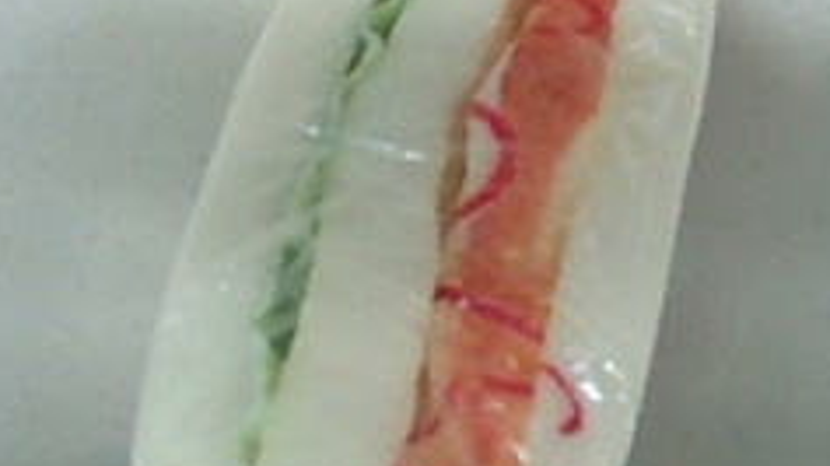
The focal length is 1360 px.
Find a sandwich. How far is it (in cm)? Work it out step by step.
Location: (407, 327)
Endpoints: (160, 316), (631, 439)
Size in pixels = sqrt((631 - 160)**2 + (439 - 316)**2) = 487 px
Physical size ~ 4.4 cm
Depth = focal length * physical size / size in pixels = 1360 * 4.4 / 487 = 12.3 cm
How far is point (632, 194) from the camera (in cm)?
13.2
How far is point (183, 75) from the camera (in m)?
0.199
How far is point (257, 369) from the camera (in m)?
0.119
